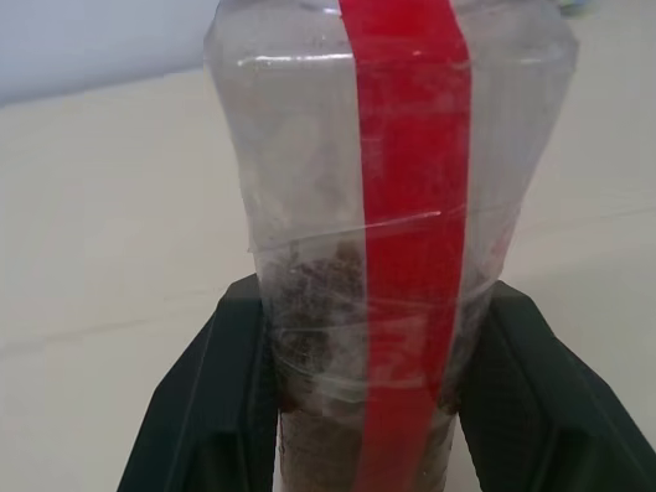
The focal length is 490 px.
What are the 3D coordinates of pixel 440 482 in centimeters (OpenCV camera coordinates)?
(2.0, 4.3, 8.9)

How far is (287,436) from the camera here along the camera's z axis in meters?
0.08

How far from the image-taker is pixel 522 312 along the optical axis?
7.1 centimetres

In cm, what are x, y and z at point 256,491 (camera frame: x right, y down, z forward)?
(-0.9, 3.1, 6.1)

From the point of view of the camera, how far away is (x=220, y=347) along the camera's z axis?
0.07 m

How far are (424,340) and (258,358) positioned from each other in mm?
22

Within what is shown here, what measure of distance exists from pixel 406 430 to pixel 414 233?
0.03 meters

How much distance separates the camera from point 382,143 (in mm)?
57

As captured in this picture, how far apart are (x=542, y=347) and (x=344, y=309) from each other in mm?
27

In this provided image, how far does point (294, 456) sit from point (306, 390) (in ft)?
0.06

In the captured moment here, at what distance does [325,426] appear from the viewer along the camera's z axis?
7.3 centimetres

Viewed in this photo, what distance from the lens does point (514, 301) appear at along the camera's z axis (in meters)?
0.07

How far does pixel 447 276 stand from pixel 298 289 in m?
0.02

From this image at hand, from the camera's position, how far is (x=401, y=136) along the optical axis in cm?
5.7

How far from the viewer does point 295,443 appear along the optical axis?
0.262ft

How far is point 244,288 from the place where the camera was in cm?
7.8

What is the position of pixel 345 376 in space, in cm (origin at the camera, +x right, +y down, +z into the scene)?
(0.2, 1.8, 6.7)
